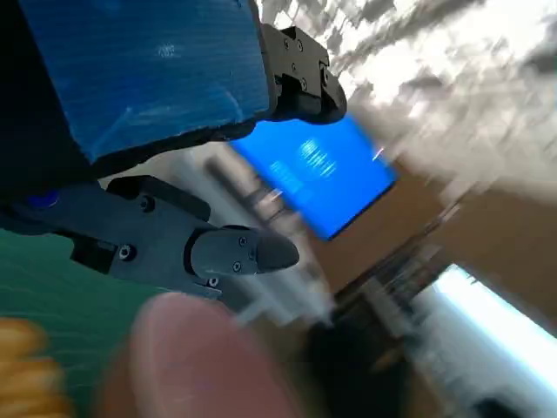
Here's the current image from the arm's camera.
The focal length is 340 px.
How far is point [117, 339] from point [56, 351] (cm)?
Somewhere around 6.9 cm.
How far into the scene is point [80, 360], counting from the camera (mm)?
Maybe 289 mm.
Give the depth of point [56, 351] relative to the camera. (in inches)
10.9 in or so.
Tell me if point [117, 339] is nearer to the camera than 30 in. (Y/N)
Y.
